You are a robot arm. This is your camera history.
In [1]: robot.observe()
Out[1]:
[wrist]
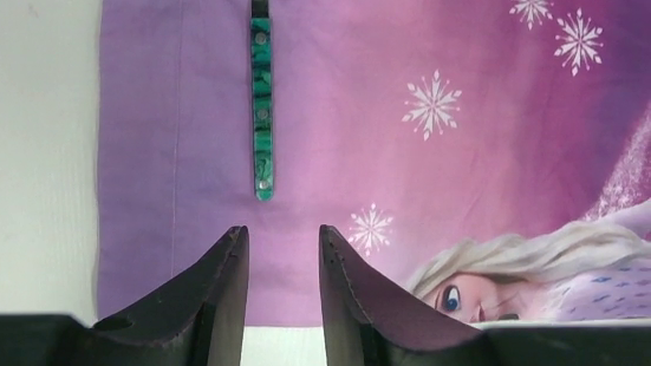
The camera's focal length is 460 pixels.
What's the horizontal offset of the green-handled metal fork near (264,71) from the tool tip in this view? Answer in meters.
0.012 left

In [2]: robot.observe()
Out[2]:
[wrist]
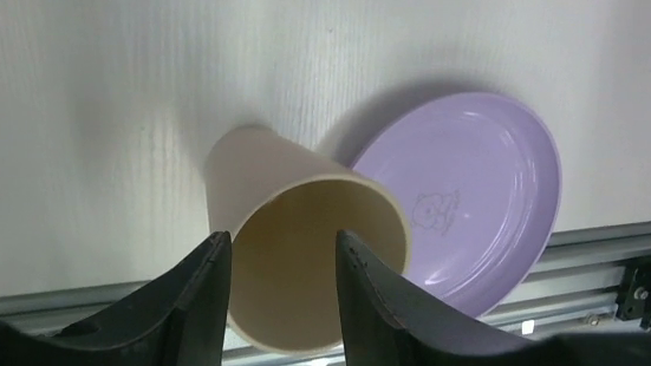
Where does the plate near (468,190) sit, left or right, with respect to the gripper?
right

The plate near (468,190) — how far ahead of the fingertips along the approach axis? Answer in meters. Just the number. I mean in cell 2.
0.146

